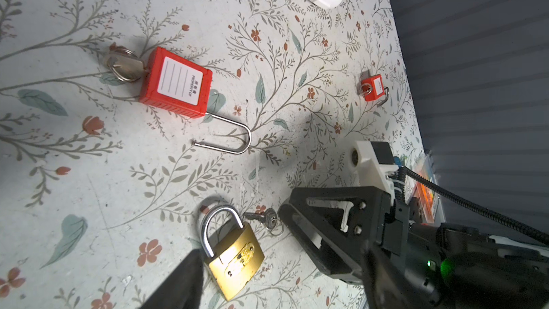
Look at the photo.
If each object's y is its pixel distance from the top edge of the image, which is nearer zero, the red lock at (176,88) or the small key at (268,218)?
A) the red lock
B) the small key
A)
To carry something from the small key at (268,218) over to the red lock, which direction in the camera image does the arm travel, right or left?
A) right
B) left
B)
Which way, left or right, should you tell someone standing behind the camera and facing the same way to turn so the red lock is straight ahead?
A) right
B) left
B)
